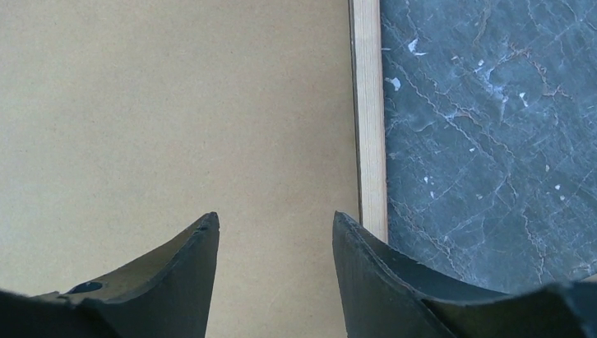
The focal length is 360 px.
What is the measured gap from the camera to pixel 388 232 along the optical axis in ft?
0.781

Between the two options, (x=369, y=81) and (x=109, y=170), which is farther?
(x=109, y=170)

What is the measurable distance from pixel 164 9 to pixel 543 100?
24.7cm

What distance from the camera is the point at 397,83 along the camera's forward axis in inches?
9.13

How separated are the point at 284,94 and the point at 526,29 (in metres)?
0.150

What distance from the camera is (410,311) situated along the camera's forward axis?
2.48 inches

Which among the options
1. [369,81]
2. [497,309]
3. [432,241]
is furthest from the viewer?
[432,241]

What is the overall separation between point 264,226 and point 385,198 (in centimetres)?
8.1

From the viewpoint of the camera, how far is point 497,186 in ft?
0.755

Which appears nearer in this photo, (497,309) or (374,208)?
(497,309)

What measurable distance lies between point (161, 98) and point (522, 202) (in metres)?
0.245

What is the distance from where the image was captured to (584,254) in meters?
0.228

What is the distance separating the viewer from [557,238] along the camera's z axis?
0.751ft

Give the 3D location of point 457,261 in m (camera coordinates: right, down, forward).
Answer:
(0.104, 0.060, 0.236)

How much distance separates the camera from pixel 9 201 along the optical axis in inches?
10.44

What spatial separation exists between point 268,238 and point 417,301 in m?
0.184

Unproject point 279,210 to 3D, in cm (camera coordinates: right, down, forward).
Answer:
(-1.3, 2.8, 23.7)

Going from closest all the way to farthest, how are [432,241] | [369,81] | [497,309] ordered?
[497,309]
[369,81]
[432,241]

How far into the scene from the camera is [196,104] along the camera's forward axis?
23.7 cm

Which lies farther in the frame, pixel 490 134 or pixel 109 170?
pixel 109 170

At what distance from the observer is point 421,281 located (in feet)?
0.256

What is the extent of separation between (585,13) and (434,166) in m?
0.120

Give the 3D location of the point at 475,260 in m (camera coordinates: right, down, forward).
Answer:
(0.115, 0.059, 0.235)
